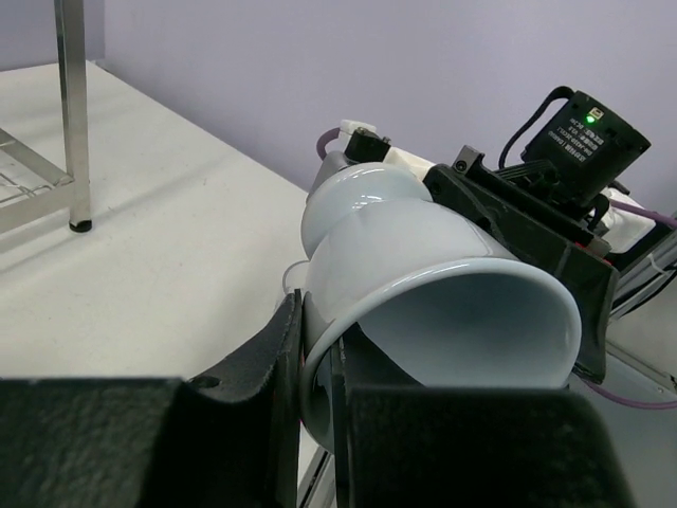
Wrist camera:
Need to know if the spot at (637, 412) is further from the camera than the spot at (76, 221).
yes
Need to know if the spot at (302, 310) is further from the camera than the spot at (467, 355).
no
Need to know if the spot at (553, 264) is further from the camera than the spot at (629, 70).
no
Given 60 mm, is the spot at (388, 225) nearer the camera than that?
no
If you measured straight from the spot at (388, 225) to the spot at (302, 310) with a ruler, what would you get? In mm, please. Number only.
39
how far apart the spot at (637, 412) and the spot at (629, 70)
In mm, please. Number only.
541
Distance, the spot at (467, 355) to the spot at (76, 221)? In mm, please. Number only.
489
